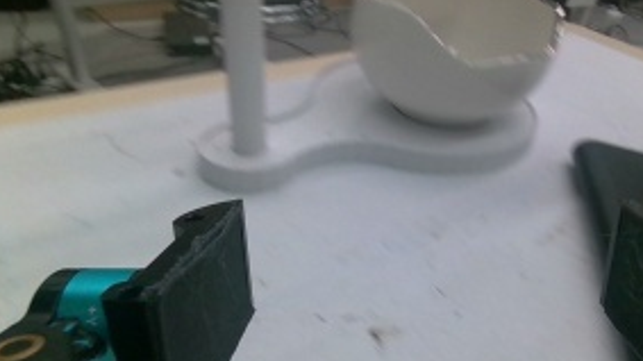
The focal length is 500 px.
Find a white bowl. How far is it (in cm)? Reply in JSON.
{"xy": [455, 23], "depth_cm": 37.4}
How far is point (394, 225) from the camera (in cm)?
26.9
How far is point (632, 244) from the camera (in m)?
0.094
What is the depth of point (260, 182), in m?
0.276
